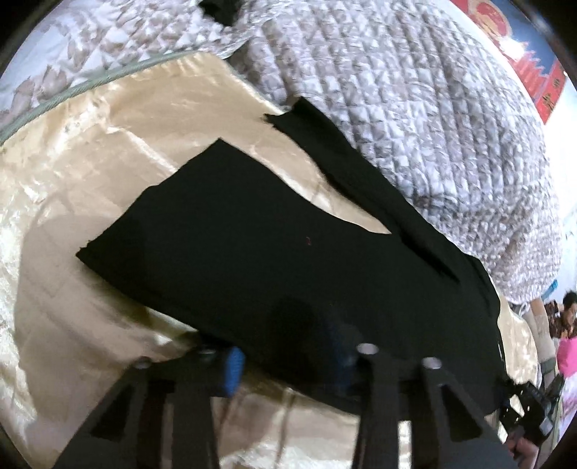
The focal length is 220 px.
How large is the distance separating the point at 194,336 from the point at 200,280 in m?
0.028

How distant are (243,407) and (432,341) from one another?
0.176 m

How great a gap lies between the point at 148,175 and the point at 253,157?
3.90 inches

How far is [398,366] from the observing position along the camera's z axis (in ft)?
0.208

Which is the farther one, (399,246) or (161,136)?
(399,246)

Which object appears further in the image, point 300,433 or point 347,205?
point 347,205

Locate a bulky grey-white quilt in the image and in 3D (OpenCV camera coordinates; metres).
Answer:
(397,126), at (0.203, -0.218, 0.321)

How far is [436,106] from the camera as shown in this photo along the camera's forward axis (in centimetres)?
28.9

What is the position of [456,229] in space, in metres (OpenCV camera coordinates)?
(0.419, -0.044, 0.425)

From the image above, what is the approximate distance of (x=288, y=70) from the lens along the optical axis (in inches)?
11.18

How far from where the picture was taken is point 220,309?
10.1 centimetres

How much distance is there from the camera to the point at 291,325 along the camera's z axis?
11.7cm

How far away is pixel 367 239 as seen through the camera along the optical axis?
0.668 ft

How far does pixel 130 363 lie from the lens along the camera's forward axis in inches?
2.66

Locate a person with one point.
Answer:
[570,314]

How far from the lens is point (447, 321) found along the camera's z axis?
0.184 metres

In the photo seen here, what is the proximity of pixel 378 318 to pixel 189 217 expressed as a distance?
146 mm

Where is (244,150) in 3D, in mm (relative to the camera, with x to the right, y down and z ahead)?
(-37, -90, 190)

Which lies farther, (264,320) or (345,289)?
(345,289)

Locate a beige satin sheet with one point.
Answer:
(72, 180)
